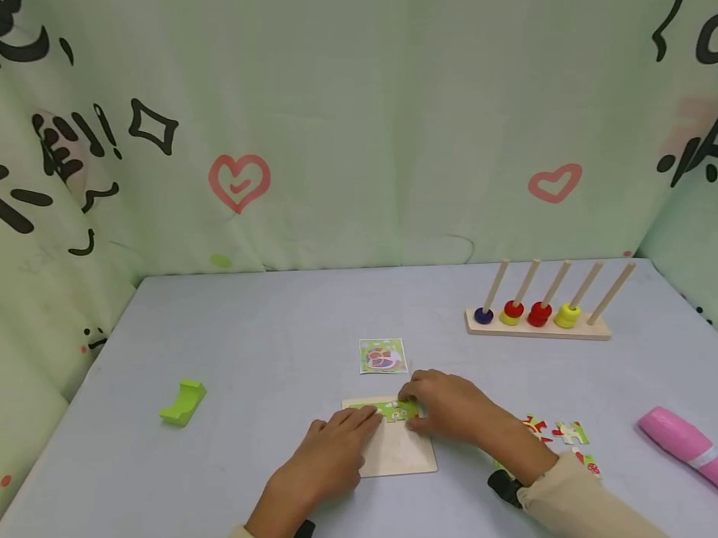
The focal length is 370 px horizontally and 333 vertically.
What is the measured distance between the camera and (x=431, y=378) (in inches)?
18.29

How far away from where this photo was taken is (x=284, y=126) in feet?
1.836

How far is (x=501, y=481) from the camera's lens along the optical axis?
0.411 m

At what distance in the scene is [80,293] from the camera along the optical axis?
58.1 centimetres

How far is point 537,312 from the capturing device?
60.5 cm

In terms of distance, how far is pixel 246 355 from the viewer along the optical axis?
579 millimetres

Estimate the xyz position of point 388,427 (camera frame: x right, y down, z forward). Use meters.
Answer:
(0.038, 0.235, 0.501)

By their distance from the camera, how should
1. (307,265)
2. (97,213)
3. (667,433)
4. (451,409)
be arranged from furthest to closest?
(307,265) > (97,213) > (667,433) > (451,409)

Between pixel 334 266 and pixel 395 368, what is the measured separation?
27.0cm

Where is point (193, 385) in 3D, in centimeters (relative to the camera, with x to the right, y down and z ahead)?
(-23.3, 18.2, 51.5)

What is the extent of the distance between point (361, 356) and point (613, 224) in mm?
541

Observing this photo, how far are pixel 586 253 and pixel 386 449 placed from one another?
1.902ft

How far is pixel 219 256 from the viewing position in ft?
2.314

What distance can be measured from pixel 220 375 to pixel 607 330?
0.599 meters

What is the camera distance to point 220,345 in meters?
0.588

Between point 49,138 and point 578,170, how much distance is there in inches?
31.84

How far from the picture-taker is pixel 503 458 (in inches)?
14.88

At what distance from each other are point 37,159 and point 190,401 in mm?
405

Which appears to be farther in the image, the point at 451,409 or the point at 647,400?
the point at 647,400

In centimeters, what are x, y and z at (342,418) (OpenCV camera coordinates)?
(-2.1, 21.0, 47.0)

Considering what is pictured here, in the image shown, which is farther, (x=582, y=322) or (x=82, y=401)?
(x=582, y=322)

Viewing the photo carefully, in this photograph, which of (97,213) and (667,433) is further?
(97,213)

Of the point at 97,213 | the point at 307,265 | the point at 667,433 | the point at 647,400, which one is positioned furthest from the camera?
the point at 307,265
